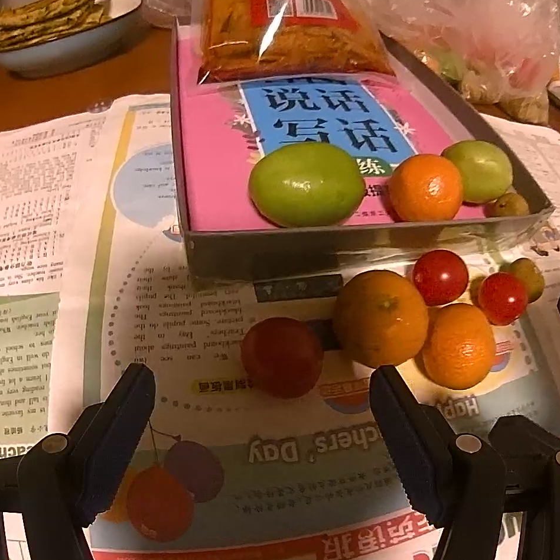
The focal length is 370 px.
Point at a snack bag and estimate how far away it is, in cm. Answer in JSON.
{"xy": [274, 15], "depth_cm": 24.1}
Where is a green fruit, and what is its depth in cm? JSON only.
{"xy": [310, 182], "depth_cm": 15.7}
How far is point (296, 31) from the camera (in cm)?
24.9
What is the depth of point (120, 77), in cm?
28.5
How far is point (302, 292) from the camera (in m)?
0.174
